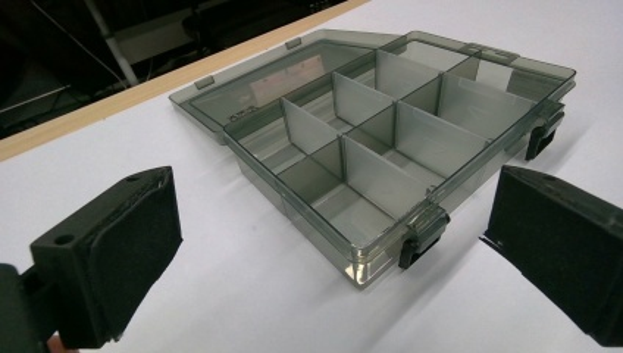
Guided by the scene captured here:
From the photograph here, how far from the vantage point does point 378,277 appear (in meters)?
0.165

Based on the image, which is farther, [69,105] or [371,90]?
[69,105]

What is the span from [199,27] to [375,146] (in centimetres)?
108.7

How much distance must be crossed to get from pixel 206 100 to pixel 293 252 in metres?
0.198

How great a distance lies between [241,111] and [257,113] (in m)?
0.076

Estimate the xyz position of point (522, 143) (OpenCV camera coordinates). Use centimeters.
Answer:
(13.6, -2.2, 20.4)

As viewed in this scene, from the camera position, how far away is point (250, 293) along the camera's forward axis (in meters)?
0.170

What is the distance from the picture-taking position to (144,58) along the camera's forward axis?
1484 mm

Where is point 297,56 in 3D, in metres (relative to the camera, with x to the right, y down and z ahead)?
(-0.015, -0.134, 0.354)

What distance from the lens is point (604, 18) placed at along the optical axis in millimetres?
343

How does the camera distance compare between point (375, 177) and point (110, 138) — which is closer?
point (375, 177)

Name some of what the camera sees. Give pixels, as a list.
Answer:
- box (381, 147)

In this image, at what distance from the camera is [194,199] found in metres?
0.225

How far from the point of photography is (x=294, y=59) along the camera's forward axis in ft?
1.146

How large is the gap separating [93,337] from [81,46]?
1.921m

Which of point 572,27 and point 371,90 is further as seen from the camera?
point 572,27

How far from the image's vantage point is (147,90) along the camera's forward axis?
1.317ft

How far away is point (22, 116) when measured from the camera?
1.659 m
